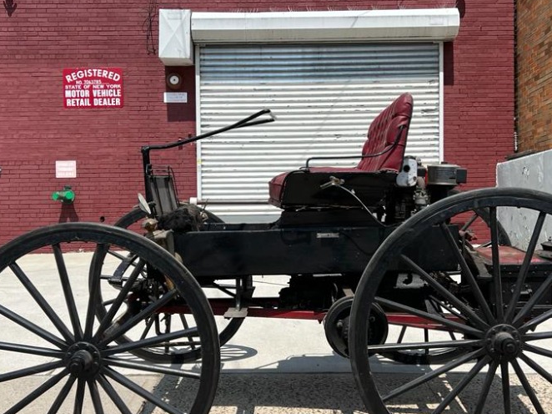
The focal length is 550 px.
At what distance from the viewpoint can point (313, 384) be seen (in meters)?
3.47

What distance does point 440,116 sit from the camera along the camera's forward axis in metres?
9.12

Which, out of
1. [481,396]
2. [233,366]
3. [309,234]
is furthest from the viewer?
[233,366]

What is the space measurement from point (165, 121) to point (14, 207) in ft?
9.49

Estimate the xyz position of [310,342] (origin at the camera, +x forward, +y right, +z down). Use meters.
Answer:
(4.49, 0.28, 1.10)

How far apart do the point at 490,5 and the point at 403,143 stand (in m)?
7.39

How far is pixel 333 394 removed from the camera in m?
3.29

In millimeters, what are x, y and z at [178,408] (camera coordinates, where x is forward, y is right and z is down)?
(3104, -546, 1126)

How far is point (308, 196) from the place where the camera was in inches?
110

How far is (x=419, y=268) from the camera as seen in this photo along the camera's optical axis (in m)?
2.17

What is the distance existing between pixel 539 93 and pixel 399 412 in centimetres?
669

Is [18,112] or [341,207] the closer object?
[341,207]

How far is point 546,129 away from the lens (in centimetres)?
789

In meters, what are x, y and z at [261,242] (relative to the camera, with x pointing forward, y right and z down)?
(2.74, -0.07, 0.18)

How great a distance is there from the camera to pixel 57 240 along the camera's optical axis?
220 centimetres

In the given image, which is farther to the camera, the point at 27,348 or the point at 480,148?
the point at 480,148

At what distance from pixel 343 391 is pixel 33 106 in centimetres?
785

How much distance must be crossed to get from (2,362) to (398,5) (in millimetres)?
7814

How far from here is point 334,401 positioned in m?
3.17

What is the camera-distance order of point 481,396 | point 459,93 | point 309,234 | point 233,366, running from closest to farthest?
point 481,396 < point 309,234 < point 233,366 < point 459,93

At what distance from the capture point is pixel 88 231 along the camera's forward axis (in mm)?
2195

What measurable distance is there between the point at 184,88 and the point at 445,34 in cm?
432

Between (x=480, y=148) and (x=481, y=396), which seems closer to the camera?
(x=481, y=396)
